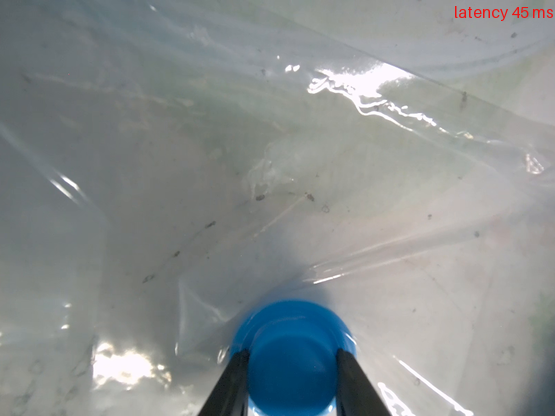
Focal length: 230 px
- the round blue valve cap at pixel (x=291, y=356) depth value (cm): 8
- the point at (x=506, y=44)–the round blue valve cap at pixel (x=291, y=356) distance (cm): 16
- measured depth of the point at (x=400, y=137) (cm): 10
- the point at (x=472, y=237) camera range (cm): 11
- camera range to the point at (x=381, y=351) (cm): 11
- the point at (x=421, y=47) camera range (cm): 10
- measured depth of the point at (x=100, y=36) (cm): 9
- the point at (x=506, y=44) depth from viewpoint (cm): 10
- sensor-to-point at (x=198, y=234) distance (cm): 9
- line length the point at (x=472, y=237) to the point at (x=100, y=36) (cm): 18
